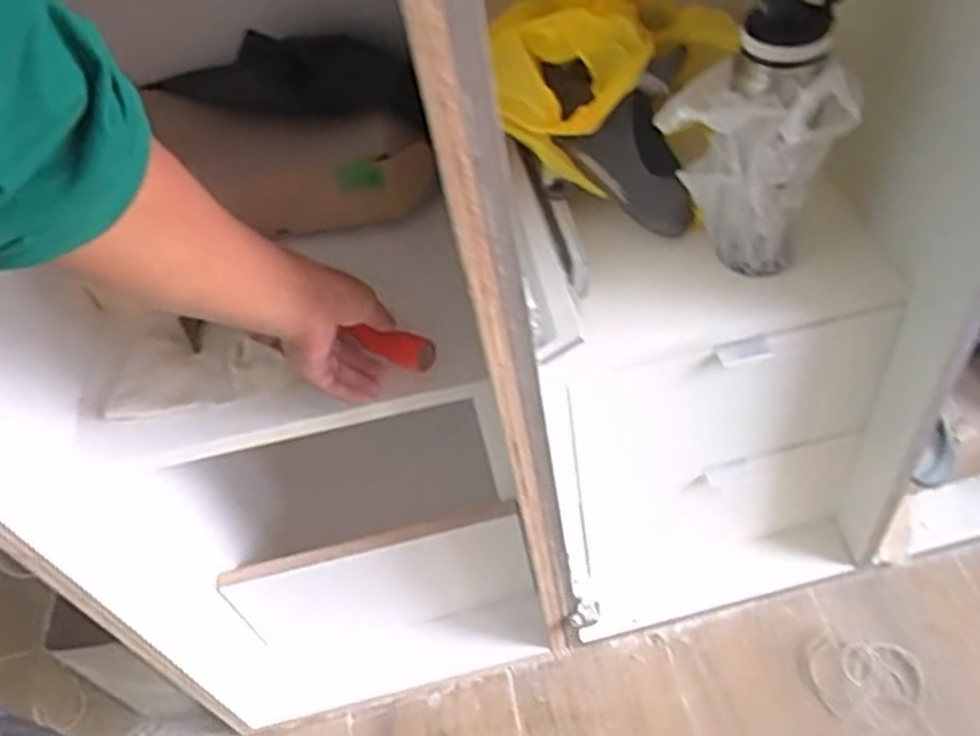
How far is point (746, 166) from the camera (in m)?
0.67
